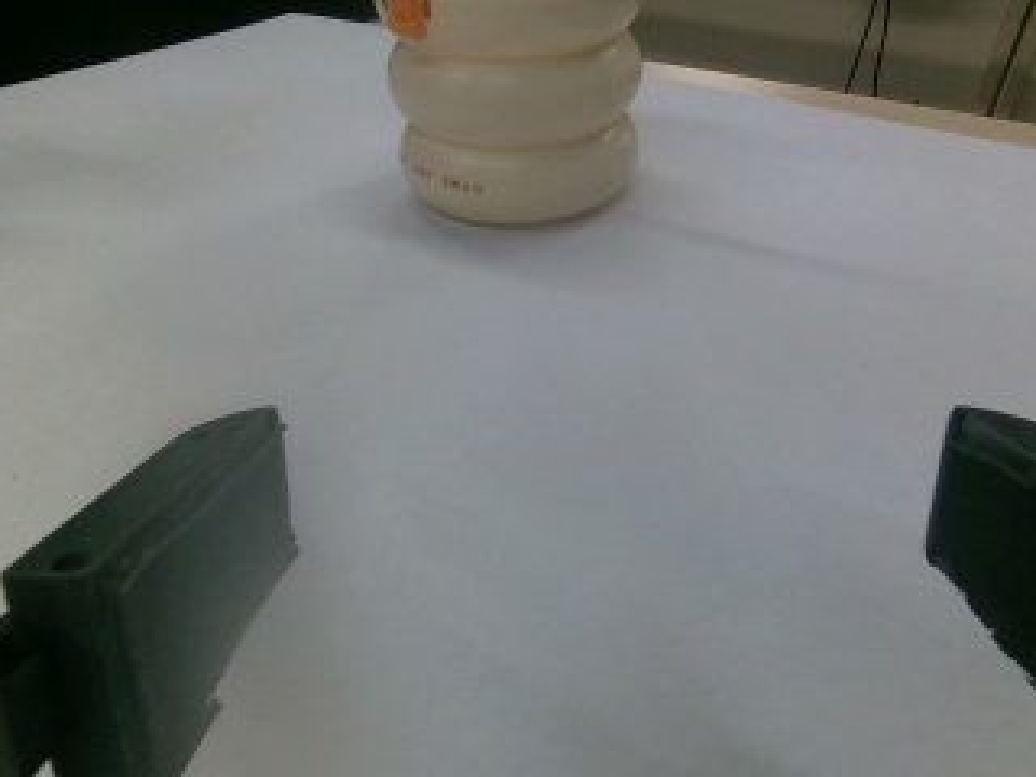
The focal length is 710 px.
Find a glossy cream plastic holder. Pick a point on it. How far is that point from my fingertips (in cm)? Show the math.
Where the fingertips would meet: at (598, 428), depth ≈ 11.2 cm
Glossy cream plastic holder: at (513, 72), depth ≈ 24.8 cm
Forward = object depth − fingertip depth = 24.8 − 11.2 = 13.6 cm
Right of the fingertips ≈ -1.9 cm
Down from the fingertips ≈ -11.8 cm
Straight-line distance = √(forward² + right² + down²) = √(13.6² + (-1.9)² + (-11.8)²) = 18.1 cm
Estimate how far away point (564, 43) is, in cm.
24.5
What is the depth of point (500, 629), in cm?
14.9
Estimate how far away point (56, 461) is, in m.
0.193
